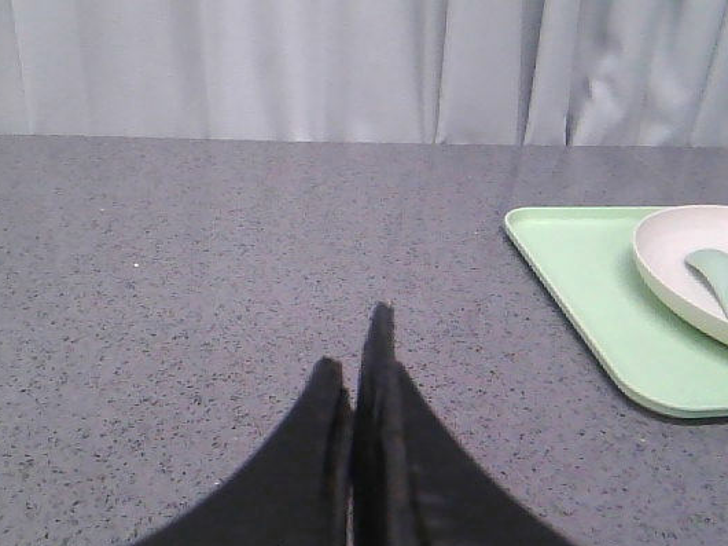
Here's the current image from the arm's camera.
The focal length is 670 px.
How distant is point (x=412, y=491) from point (x=618, y=17) in centimeters?
80
How distant is point (x=526, y=333) from point (x=357, y=520) in centimeters?
38
How distant is point (x=169, y=113) from point (x=444, y=323) in centimeters?
44
Quick one: depth of point (x=526, y=333) in centimeters?
46
Say the depth of point (x=444, y=323). In centimeters, please.
47
How far away from the viewer does point (x=169, y=113) sit in centimeters?
74
What's the range from the camera to point (x=412, y=491) in centimeters?
8
Which is the closer of the two, point (x=228, y=147) or point (x=357, y=520)?
point (x=357, y=520)
